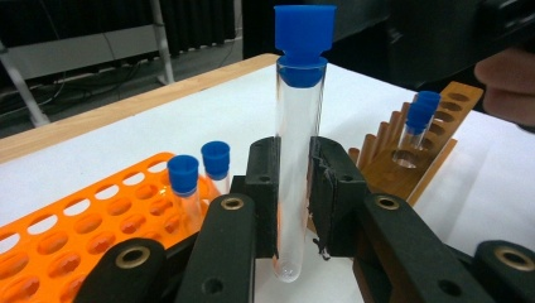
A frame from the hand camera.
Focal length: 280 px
**Question:** If the wrist rolled 180 degrees so the camera is upside down, would the blue cap at [216, 148] show up to the right or left of the blue-capped tube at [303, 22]?
**Answer:** Right.

**Question:** If the photo is rotated 180 degrees, on which side of the blue cap at [216, 148] does the blue-capped tube appear, left or right?
**Answer:** Left.

